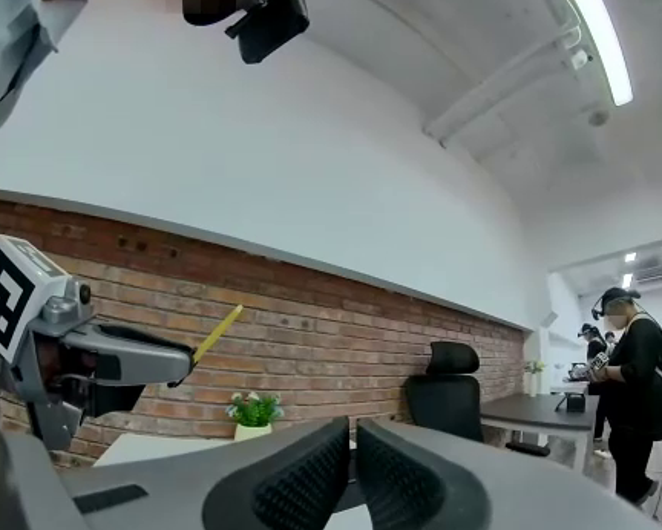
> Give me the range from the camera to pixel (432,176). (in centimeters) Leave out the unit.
161.4
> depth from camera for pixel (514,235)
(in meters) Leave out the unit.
2.268
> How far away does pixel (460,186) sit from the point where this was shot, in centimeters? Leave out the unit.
182.7
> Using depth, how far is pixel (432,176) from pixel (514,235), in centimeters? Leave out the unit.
154.1
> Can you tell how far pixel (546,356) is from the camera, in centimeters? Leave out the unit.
188.0
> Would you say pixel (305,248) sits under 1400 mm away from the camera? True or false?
true
